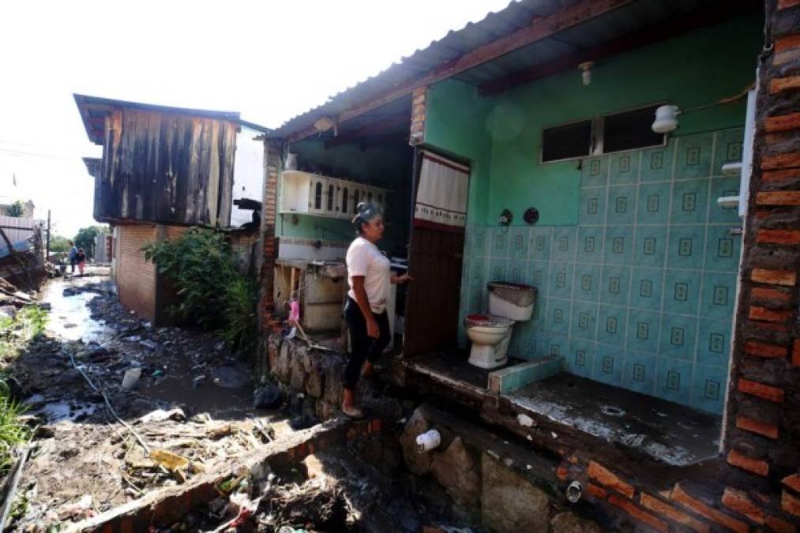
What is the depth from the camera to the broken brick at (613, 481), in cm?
261.1
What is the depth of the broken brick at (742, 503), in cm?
197.3
